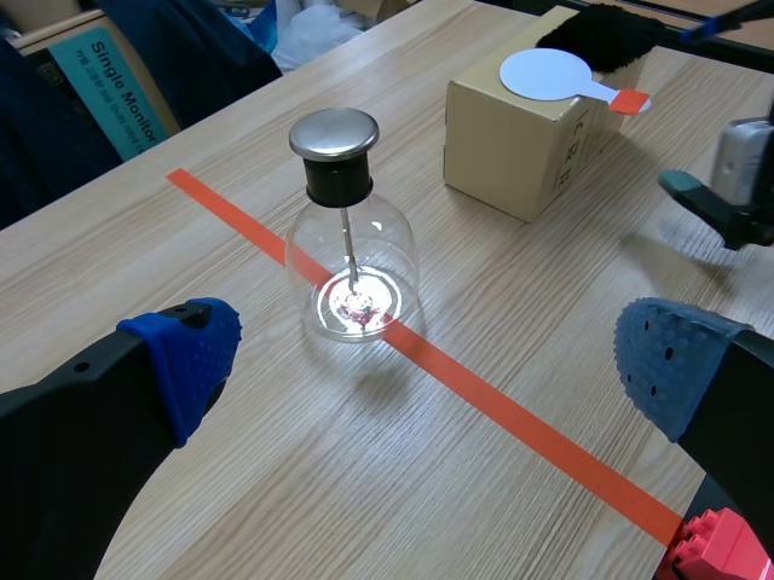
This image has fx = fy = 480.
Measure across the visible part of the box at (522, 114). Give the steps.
Physical size ≈ 13.2 cm
Edges: (483, 59), (571, 182)
Apparent size = √((571 − 483)² + (182 − 59)²) = 151 px
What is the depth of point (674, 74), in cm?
54.1
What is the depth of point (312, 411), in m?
0.325
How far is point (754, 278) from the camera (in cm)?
36.3
